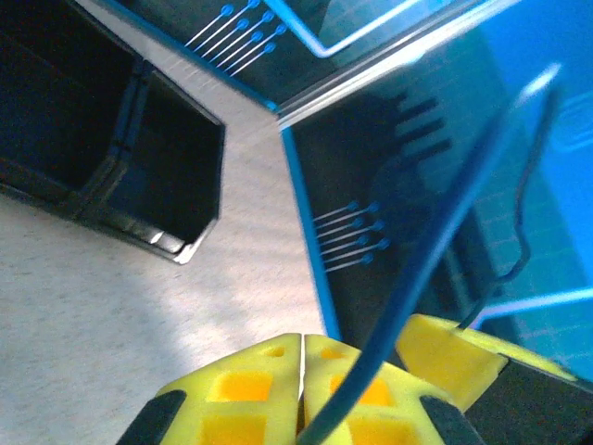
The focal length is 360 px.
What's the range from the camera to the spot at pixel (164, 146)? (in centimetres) 46.0
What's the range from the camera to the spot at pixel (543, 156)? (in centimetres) 56.2
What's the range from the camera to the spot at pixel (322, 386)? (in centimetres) 6.6
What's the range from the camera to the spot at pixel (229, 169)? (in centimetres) 57.0
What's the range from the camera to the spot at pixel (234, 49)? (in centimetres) 62.6
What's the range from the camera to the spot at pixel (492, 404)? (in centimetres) 12.2
